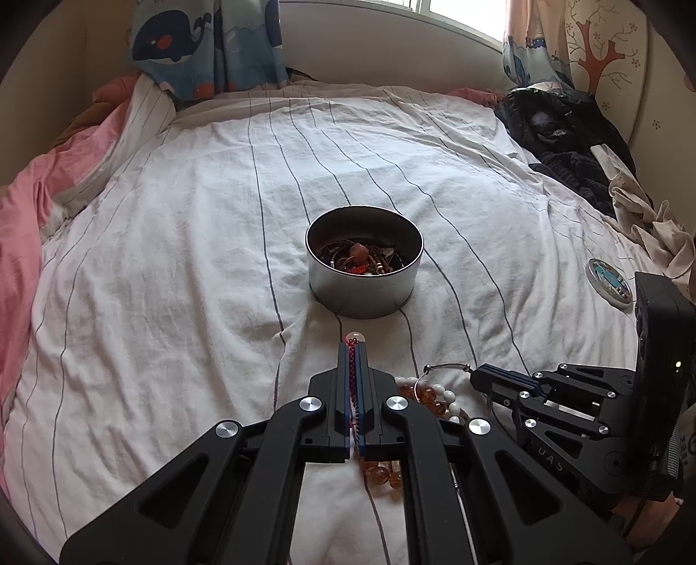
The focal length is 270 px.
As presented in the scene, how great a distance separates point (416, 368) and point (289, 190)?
26.8 centimetres

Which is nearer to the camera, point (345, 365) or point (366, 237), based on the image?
point (345, 365)

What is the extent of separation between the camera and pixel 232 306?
0.635 feet

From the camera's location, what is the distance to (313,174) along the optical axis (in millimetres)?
374

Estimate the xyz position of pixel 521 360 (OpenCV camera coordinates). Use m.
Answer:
(0.155, 0.068, 0.193)

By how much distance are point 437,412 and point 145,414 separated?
0.197 meters

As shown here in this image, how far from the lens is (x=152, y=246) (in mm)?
226

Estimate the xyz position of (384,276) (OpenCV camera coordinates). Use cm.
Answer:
(2.7, -0.5, 18.8)

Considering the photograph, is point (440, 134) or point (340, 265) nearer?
point (340, 265)

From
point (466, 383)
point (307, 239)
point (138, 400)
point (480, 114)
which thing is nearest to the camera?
point (138, 400)

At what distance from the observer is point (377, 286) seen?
0.194 meters

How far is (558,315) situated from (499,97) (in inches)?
46.96

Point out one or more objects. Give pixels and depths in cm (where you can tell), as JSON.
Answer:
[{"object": "striped white duvet", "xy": [174, 261], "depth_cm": 21.3}, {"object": "round metal tin", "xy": [364, 261], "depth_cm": 23.8}, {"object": "small round lid", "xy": [608, 284]}, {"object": "pink blanket", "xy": [26, 209]}]

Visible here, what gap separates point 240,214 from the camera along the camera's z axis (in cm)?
28.0

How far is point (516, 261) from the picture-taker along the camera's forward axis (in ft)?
0.857

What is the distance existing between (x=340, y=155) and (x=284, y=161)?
4.01 inches

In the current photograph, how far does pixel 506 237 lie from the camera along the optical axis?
0.946 feet

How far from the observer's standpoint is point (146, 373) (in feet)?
0.483
